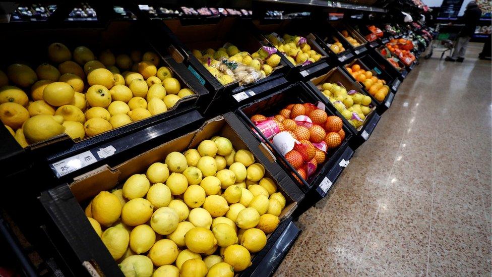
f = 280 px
Operator: From where this photo was taken, how far away is the white price tag at (73, 163)?
Robot: 18.3 in
